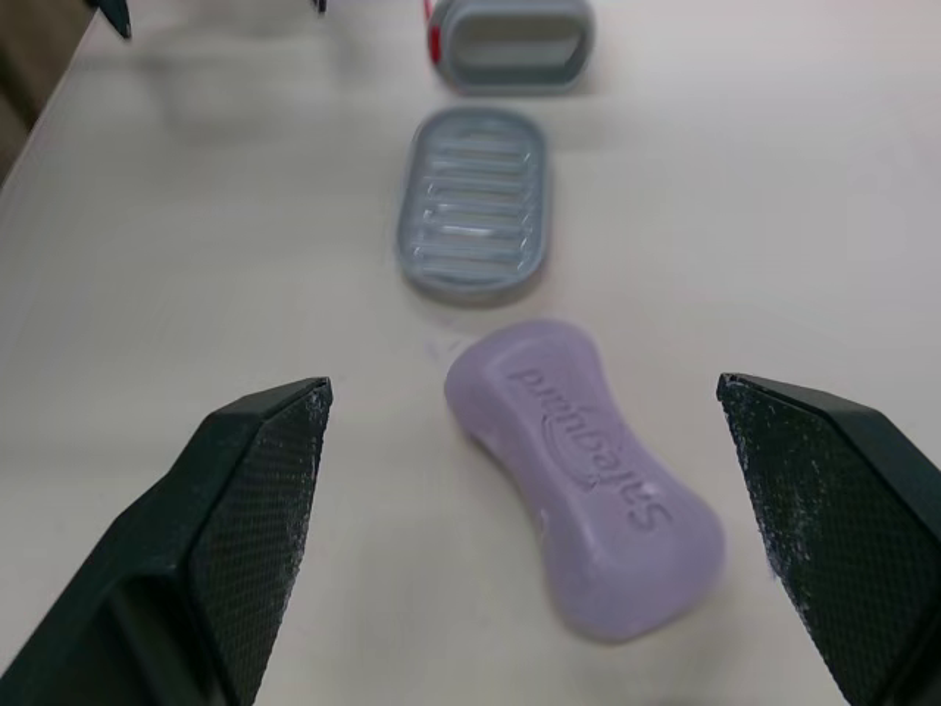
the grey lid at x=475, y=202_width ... 5.6 cm
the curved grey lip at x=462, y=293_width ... 5.9 cm
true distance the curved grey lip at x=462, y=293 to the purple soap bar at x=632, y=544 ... 9.9 cm
